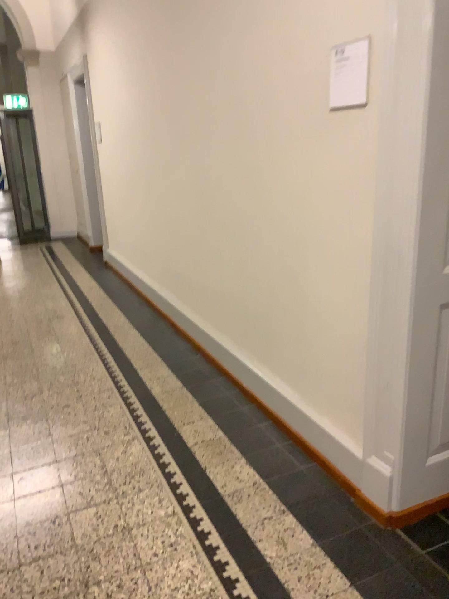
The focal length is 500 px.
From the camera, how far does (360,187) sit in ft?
5.96

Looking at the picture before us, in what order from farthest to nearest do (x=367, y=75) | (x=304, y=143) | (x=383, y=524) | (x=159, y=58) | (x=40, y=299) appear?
(x=40, y=299) → (x=159, y=58) → (x=304, y=143) → (x=383, y=524) → (x=367, y=75)

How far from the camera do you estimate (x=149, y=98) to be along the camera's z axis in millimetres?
3982

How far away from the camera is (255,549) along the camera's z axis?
1780 mm

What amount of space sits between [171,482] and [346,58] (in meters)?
1.84

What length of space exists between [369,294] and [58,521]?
59.1 inches

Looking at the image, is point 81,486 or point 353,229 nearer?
point 353,229

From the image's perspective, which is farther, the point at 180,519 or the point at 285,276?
the point at 285,276

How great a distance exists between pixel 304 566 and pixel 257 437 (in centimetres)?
85

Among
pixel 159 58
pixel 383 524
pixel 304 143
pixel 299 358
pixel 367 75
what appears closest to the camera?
pixel 367 75

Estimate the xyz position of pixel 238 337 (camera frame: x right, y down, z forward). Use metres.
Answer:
(0.09, 0.27, 3.01)

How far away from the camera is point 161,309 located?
14.7 ft

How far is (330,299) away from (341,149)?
1.98ft

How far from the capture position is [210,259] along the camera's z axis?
3.27 metres

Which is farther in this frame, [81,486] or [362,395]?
[81,486]

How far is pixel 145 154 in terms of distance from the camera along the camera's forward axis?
14.4 ft

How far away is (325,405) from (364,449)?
32cm

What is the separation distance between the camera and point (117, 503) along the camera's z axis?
2076mm

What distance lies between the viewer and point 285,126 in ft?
7.25

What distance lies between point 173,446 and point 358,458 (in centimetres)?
91

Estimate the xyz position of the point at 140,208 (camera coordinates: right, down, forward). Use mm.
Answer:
(-787, -801, 4691)

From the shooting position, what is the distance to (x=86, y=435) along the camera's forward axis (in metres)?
2.59

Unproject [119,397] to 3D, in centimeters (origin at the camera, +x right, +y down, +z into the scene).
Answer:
(-63, 63, 297)
